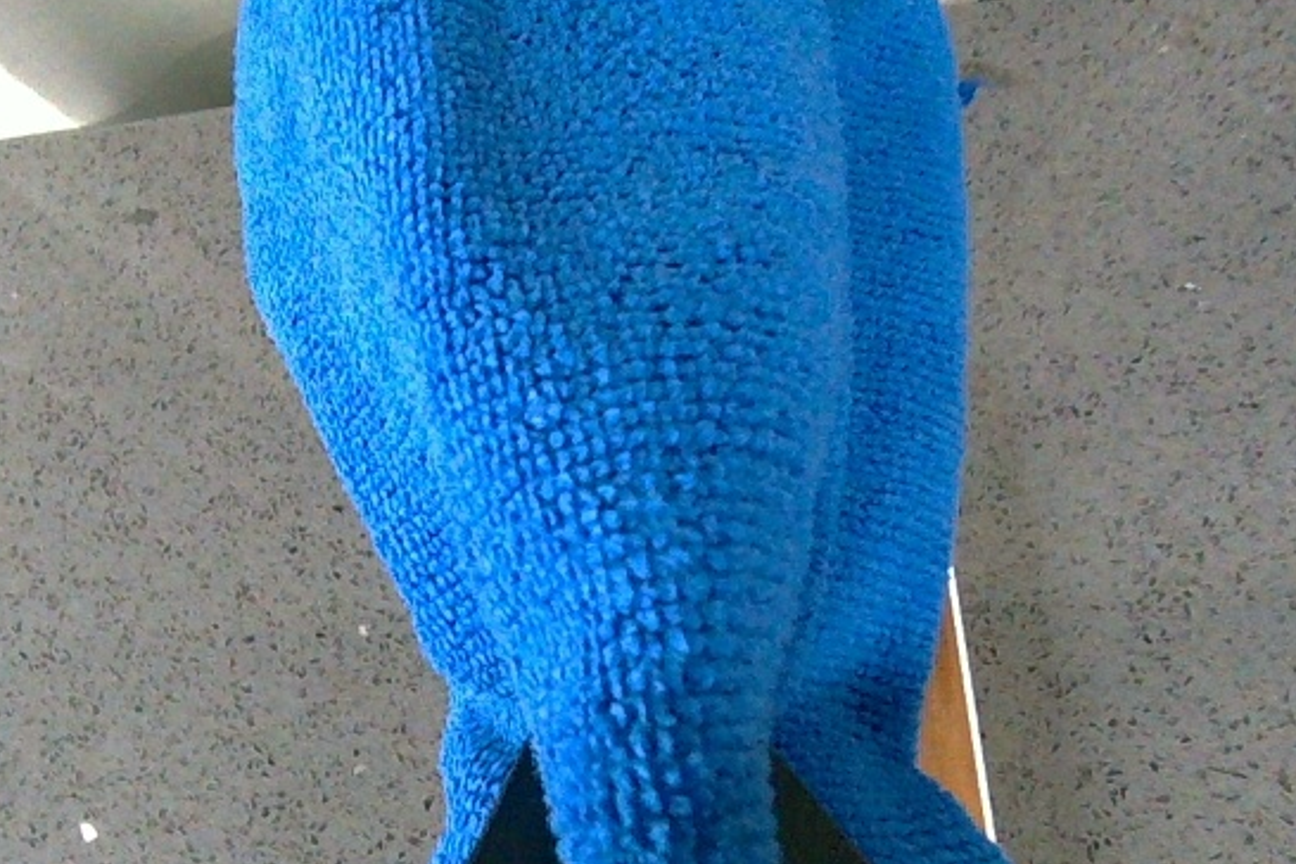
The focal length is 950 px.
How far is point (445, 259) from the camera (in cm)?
8.6
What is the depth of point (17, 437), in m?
0.326
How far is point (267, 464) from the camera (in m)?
0.304
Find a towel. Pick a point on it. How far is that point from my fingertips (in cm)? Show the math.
Where the fingertips would meet: at (622, 700), depth ≈ 10.2 cm
Towel: at (592, 250), depth ≈ 8.5 cm
Ahead = object depth - fingertip depth = 8.5 - 10.2 = -1.7 cm
Right of the fingertips ≈ -0.4 cm
Down from the fingertips ≈ -4.4 cm
Straight-line distance = sqrt(ahead^2 + right^2 + down^2) = sqrt((-1.7)^2 + (-0.4)^2 + (-4.4)^2) = 4.7 cm
